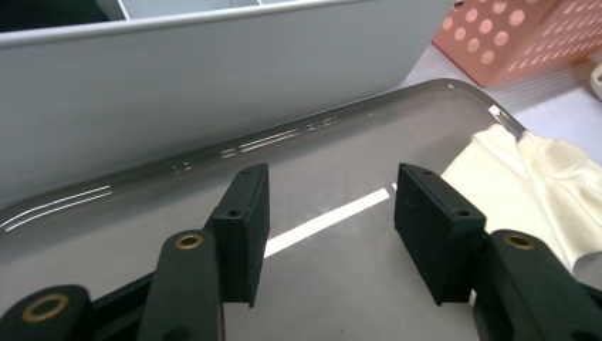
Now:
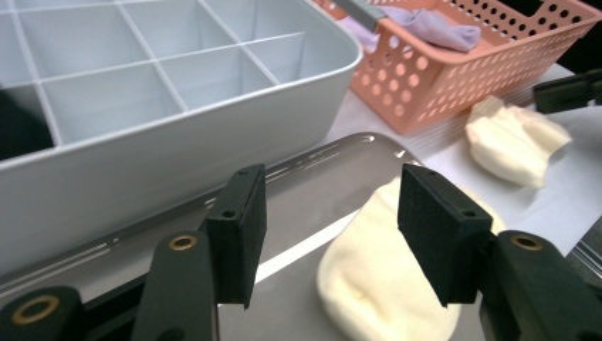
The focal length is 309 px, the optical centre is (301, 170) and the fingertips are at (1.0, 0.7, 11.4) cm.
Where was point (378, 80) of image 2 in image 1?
[465, 21]
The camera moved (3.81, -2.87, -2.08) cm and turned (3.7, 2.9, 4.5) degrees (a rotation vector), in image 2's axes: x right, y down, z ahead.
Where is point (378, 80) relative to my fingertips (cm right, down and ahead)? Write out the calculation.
Same point in image 1: (465, 21)
Lens distortion: small
Corrected for the turn = (465, 21) rotated by (-3.7, -2.9, -4.5) degrees = (430, 37)
Parallax in x = 430 - 378 = 52 px
Pixels from centre = 430 - 301 = 129 px
Depth = (focal length × move right - pixels from centre × move ahead) / parallax = (309 × 3.81 - 129 × (-2.08)) / 52 = (1177.29 - (-268.32)) / 52 = 1445.61 / 52 = 27.8 cm
Right of the camera = (x - centre x) × depth / focal length = (378 - 301) × 27.8 / 309 = 6.9 cm
Down from the camera = (y - centre y) × depth / focal length = (80 - 170) × 27.8 / 309 = -8.1 cm
Offset = (right, down, depth) - fingertips = (6.9, -8.1, 27.8) - (1.0, 0.7, 11.4) = (5.9, -8.8, 16.4) cm
Between the fingers? no
